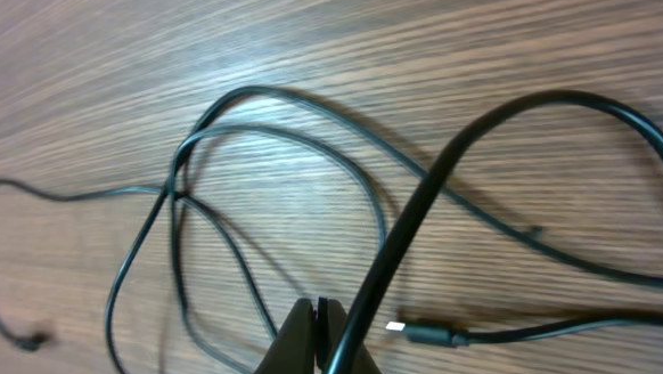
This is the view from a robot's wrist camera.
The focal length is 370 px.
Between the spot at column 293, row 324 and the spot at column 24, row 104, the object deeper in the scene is the spot at column 24, row 104.
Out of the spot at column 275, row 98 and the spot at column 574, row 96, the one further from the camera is the spot at column 275, row 98.
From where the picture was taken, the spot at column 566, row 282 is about 0.111 m away.
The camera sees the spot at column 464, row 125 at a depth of 0.118 m.
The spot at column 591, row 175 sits 0.105 m from the camera.
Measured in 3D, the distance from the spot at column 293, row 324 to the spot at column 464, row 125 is 0.081 m.
